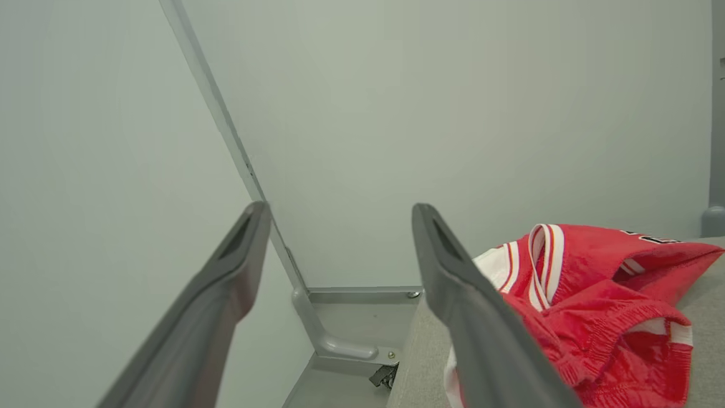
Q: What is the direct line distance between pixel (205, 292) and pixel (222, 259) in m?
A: Estimated: 0.011m.
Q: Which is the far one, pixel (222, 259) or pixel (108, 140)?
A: I'd go with pixel (108, 140).
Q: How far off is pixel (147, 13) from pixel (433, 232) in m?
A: It comes to 0.676m.
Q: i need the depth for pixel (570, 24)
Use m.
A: Around 0.597m.
